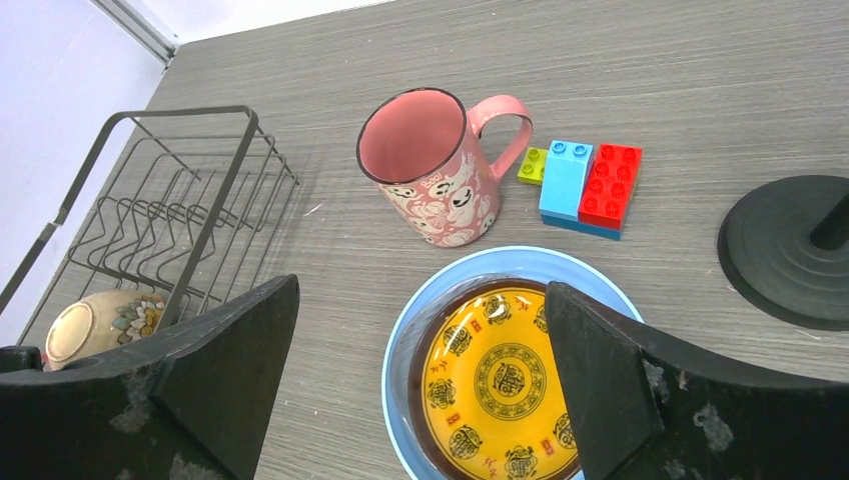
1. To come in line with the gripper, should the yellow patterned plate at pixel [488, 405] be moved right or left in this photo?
left
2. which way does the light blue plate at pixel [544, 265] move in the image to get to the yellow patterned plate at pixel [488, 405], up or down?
down
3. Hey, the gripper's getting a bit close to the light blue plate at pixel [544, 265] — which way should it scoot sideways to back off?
left
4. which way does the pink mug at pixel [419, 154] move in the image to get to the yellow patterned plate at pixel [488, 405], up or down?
down
